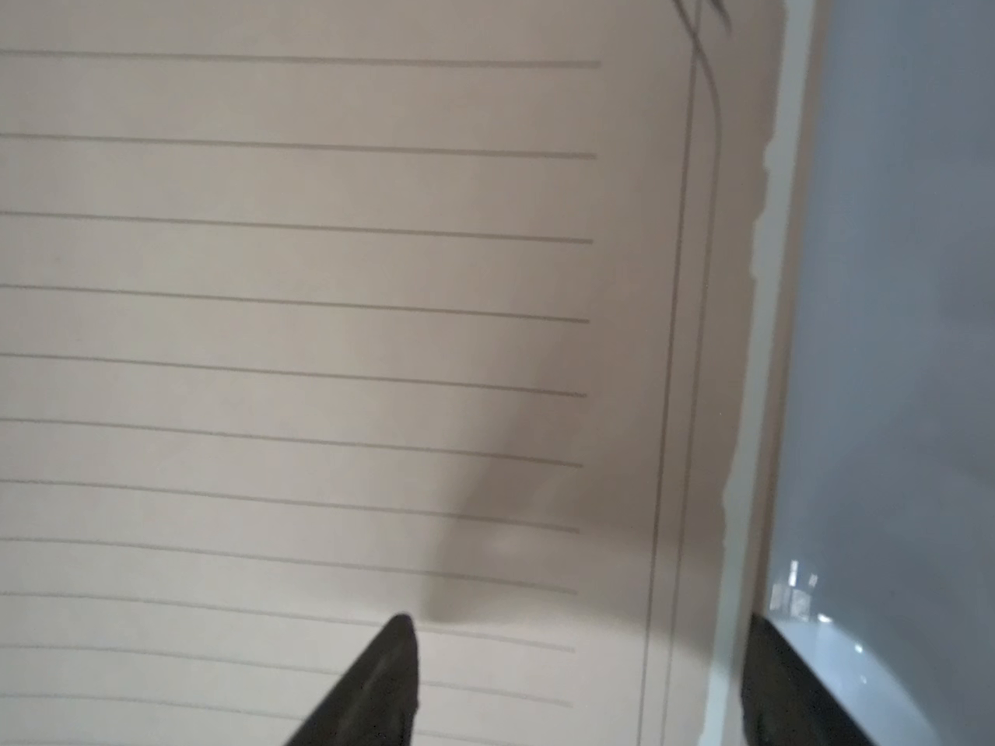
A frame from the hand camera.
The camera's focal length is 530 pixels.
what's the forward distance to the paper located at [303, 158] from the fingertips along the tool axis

about 23 millimetres

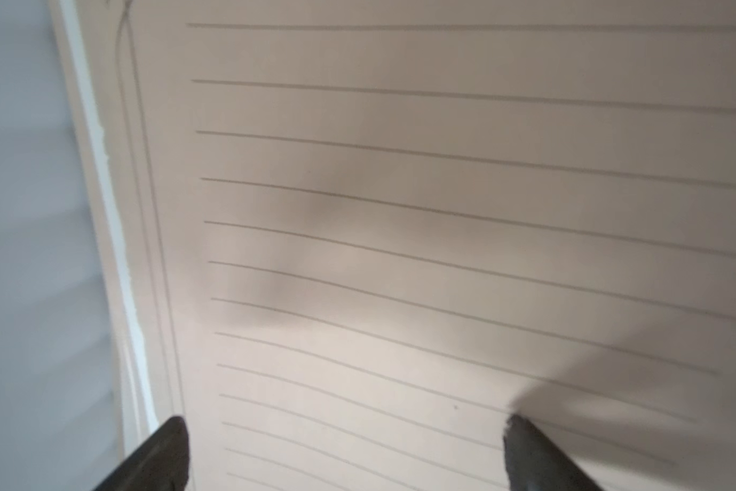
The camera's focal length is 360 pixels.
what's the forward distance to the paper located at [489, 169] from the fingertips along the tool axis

about 12 millimetres

